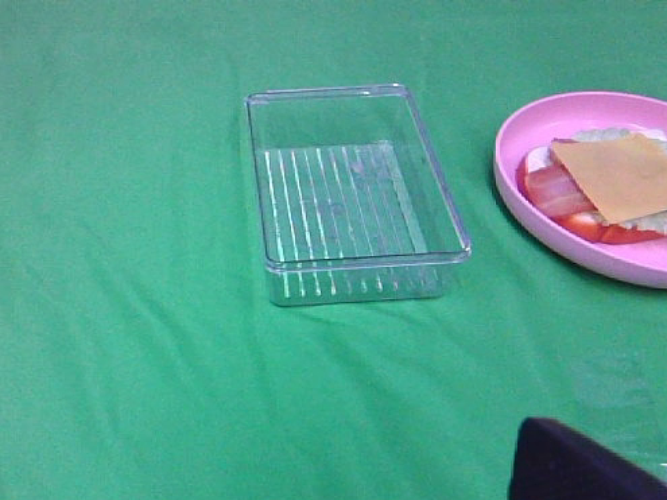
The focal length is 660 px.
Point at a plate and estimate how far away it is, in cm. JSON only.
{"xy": [642, 263], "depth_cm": 44.7}
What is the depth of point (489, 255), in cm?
48.9
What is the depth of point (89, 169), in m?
0.552
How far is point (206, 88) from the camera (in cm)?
62.6
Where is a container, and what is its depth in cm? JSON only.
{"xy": [360, 219], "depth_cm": 51.1}
